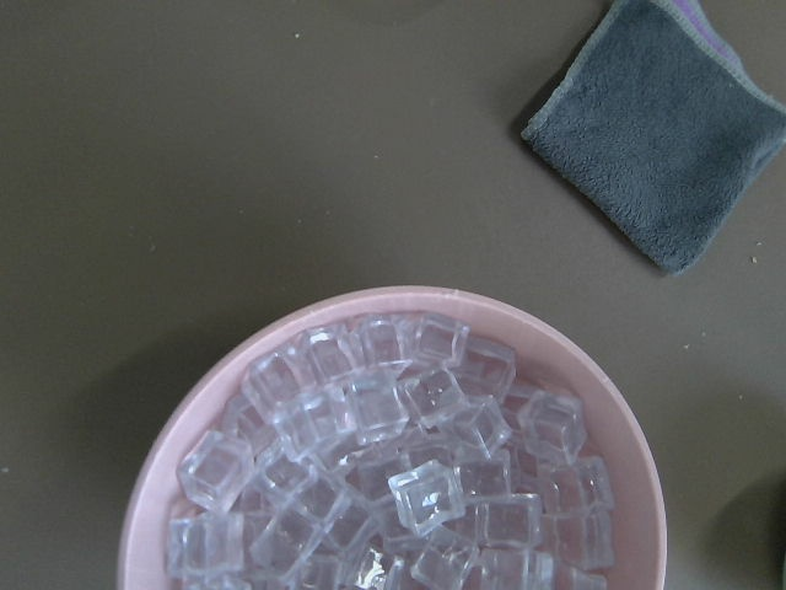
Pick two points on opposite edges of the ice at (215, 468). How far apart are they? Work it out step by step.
Real size ≈ 2.6 cm
Edges: (190, 453), (242, 485)
Size in the image = sqrt((242 - 190)^2 + (485 - 453)^2) = 61 px
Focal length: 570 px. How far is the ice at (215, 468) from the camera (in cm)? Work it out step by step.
Depth = focal length * real size / size in the image = 570 * 2.6 / 61 = 24.3 cm
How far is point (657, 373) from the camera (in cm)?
32.9
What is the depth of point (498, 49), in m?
0.317
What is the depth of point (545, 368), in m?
0.242
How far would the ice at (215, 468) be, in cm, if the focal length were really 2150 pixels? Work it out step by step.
Depth = focal length * real size / size in the image = 2150 * 2.6 / 61 = 91.6 cm
